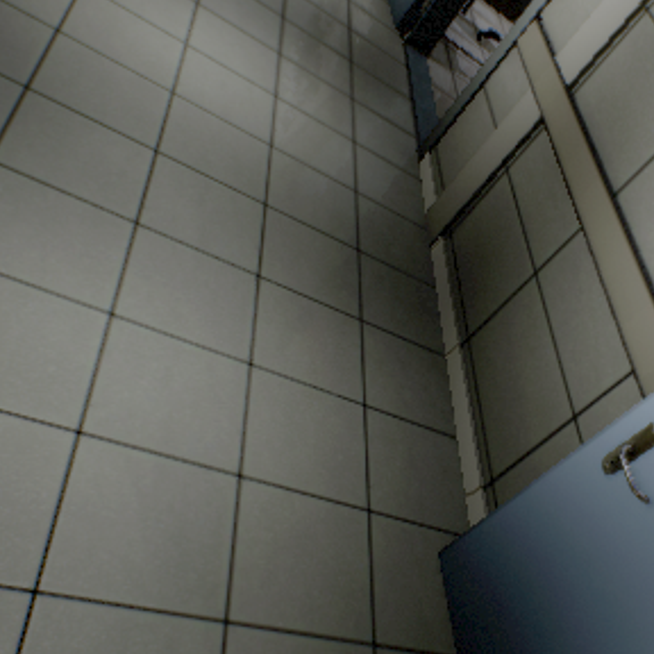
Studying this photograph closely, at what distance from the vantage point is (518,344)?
3062 millimetres

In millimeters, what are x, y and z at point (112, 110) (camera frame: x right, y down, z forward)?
(-861, -901, 3408)

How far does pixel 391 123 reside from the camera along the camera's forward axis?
489 centimetres

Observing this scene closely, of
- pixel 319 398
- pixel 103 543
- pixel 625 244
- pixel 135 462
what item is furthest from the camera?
pixel 319 398

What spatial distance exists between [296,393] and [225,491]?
56cm

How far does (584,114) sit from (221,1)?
7.89 ft

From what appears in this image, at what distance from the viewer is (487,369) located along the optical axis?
321 centimetres

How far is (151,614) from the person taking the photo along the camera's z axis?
205 cm

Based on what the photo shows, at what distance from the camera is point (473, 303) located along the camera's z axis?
11.6 ft

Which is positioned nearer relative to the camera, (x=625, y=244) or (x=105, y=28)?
(x=625, y=244)

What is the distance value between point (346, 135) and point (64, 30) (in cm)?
151

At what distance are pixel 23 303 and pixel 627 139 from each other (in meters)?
2.32

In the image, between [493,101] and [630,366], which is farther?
[493,101]

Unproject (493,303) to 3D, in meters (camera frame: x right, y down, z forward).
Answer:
(0.80, -0.11, 3.36)

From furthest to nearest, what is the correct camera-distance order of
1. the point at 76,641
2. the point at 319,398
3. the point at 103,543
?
the point at 319,398 → the point at 103,543 → the point at 76,641

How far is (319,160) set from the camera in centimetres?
408

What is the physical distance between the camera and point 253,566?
229cm

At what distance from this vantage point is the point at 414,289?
12.4 ft

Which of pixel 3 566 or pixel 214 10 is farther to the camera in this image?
pixel 214 10

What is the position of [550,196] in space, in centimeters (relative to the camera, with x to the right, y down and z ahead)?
(104, -60, 327)

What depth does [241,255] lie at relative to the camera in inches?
127

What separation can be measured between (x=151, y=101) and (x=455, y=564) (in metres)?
2.47

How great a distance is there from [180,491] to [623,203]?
1960 mm
